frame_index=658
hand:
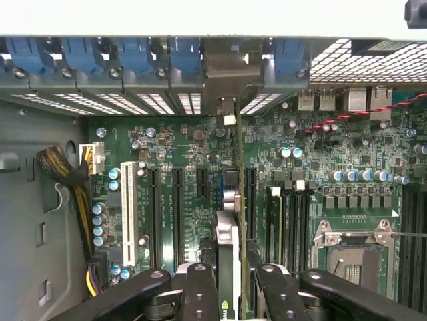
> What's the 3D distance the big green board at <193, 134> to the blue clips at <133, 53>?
A straight line from the big green board at <193, 134> to the blue clips at <133, 53> would be 0.126 m long.
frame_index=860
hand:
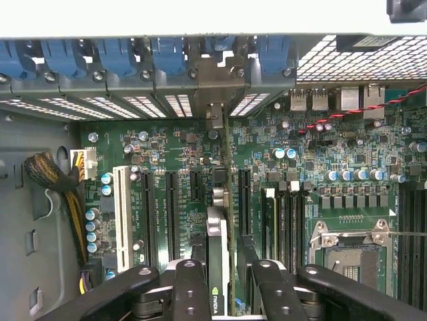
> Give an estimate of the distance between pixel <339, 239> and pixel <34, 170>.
The straight-line distance between pixel <339, 239> and pixel <34, 170> is 0.237 m.
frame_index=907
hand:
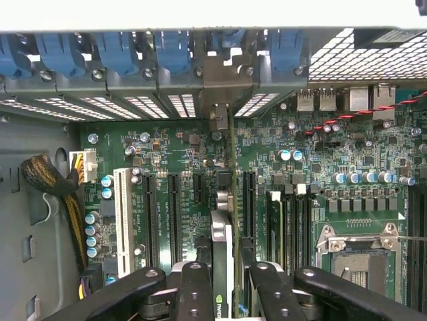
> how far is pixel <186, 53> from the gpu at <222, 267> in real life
Pixel <186, 53> lies at a distance from the gpu at <222, 267> of about 0.108 m.
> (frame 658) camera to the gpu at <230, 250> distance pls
The scene depth at the gpu at <230, 250> is 0.129 m.
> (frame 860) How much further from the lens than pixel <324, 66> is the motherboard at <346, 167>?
From the camera, the motherboard at <346, 167> is more distant than pixel <324, 66> by 0.074 m.
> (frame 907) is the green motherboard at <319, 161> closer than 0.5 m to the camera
Yes
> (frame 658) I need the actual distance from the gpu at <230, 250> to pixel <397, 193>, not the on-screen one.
As the crow flies, the gpu at <230, 250> to pixel <397, 193> is 0.190 m.
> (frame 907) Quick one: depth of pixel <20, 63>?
The distance between the camera and pixel <20, 63> comes out to 0.094 m.
